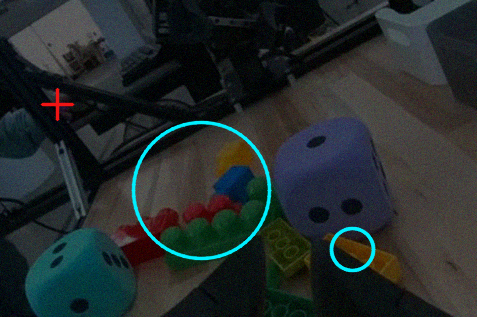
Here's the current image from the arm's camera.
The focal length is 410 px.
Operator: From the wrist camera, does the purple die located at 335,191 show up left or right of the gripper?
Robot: right
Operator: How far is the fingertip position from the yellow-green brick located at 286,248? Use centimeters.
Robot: 23.6 cm
